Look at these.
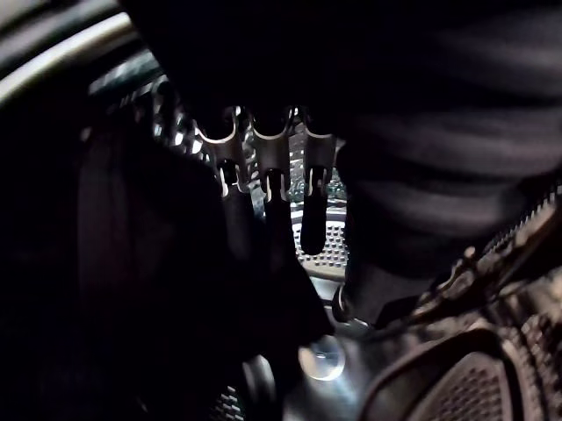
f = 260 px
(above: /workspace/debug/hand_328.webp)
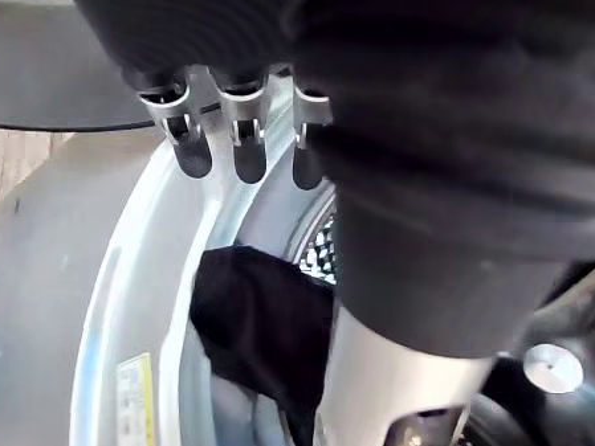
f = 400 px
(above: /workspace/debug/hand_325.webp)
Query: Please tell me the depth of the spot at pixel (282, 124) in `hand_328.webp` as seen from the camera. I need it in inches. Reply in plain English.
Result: Roughly 3.0 inches from the viewpoint.
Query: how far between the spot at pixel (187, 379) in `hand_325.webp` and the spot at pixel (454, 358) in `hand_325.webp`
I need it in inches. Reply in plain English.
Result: I'd say 5.9 inches.
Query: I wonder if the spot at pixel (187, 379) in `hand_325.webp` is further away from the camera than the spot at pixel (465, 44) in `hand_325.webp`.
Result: yes
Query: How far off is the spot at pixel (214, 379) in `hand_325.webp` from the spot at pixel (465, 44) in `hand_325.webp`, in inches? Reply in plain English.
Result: My estimate is 7.2 inches.
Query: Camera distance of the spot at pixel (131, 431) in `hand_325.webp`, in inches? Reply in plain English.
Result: 7.4 inches or so.
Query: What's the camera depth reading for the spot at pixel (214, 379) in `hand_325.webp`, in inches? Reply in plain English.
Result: Roughly 7.5 inches.
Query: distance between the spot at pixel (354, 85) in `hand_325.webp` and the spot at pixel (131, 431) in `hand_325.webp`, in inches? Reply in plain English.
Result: It's about 7.9 inches.
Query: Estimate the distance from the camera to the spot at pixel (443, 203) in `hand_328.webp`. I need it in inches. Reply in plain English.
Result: About 2.1 inches from the camera.
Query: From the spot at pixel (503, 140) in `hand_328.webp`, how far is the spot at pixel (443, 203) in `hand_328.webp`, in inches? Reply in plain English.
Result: I get 0.6 inches.
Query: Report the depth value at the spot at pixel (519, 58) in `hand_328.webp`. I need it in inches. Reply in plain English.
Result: Roughly 1.3 inches from the viewpoint.
